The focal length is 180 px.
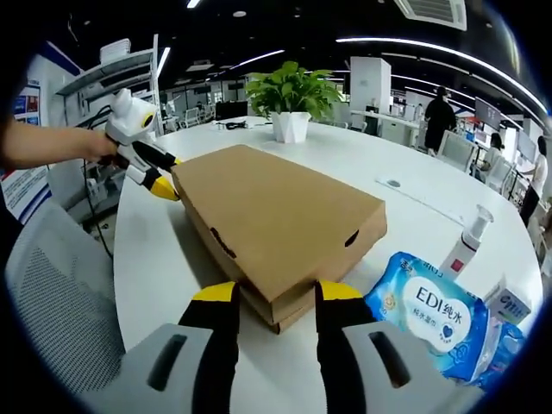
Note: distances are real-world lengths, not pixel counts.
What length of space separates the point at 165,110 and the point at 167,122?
78.2 centimetres

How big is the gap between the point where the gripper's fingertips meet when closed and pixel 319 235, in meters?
0.039

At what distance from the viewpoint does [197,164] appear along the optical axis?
269 millimetres

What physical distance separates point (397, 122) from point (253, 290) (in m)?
3.239

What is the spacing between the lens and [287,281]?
0.342 ft

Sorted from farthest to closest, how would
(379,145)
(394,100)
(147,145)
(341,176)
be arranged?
(394,100), (379,145), (341,176), (147,145)

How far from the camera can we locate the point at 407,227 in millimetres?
267

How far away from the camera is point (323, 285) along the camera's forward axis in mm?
103

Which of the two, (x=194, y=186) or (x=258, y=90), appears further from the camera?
(x=258, y=90)

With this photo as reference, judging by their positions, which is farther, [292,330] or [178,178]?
[178,178]

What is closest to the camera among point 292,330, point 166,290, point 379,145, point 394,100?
point 292,330

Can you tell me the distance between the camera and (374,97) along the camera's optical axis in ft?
13.296

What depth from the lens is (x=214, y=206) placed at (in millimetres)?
173

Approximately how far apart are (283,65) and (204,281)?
0.688 meters

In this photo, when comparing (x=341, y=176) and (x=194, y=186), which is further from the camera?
(x=341, y=176)

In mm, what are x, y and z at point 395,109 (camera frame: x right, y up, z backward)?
(3611, 2876, -4135)

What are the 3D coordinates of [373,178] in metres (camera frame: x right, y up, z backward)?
(0.254, 0.069, -0.431)

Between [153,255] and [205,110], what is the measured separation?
6401mm

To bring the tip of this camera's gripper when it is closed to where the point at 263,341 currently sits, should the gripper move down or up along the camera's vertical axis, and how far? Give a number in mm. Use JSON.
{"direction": "down", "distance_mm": 79}

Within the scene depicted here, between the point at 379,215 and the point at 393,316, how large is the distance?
0.103 m

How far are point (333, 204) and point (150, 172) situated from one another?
0.255m

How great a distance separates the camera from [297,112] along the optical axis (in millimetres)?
614

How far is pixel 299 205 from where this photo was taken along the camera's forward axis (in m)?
0.166

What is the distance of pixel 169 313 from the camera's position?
156 millimetres

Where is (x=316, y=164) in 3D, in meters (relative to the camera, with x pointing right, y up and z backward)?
(0.112, 0.115, -0.509)

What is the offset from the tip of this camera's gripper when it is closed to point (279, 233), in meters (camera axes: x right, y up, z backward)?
(-0.009, 0.033, -0.012)

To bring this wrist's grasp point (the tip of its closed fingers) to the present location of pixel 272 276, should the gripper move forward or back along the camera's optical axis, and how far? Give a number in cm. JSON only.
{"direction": "back", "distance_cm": 2.0}
